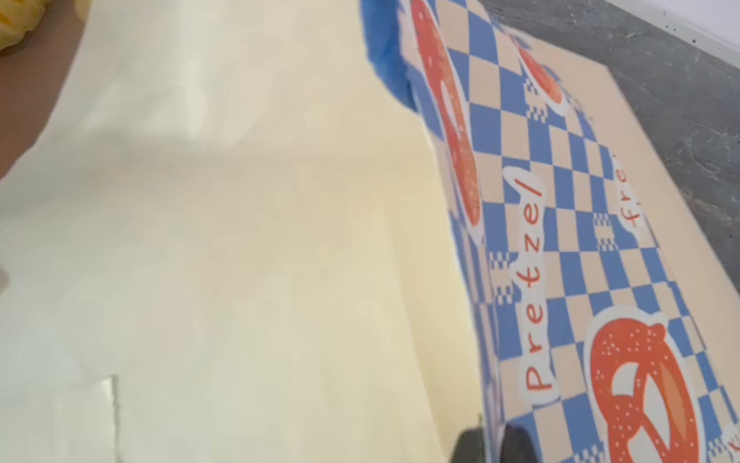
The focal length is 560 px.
more remote of point column 650, row 7 and point column 682, row 136: Point column 650, row 7
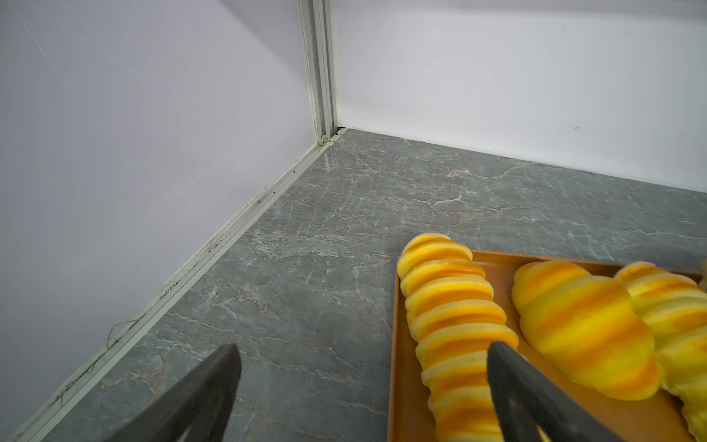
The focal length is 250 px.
more remote of point column 444, row 58 and point column 458, row 416: Point column 444, row 58
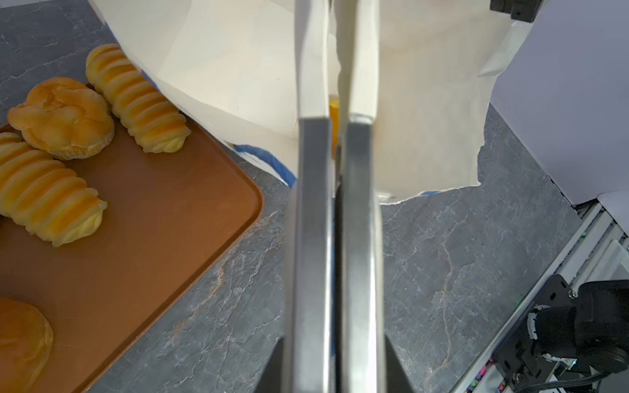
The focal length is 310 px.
more remote of point column 524, row 289 and point column 22, row 226: Point column 524, row 289
